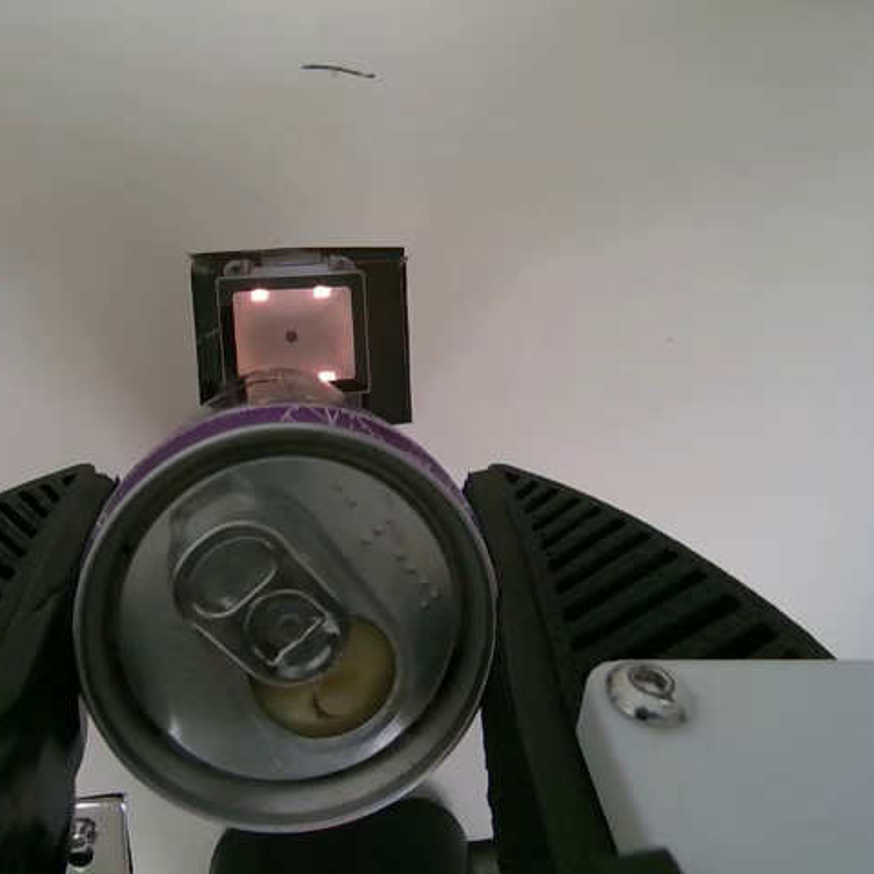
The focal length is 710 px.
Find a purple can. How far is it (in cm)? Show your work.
Location: (243, 718)
Opposite edges: (285, 397), (285, 831)
Size in the image = 831 - 397 = 434 px
Actual size ≈ 5.9 cm
Distance = focal length × actual size / size in the image = 710 × 5.9 / 434 = 9.7 cm
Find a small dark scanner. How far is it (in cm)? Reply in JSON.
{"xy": [390, 337], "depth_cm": 23.4}
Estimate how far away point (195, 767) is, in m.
0.097
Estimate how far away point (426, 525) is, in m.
0.097
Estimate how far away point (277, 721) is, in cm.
9.7
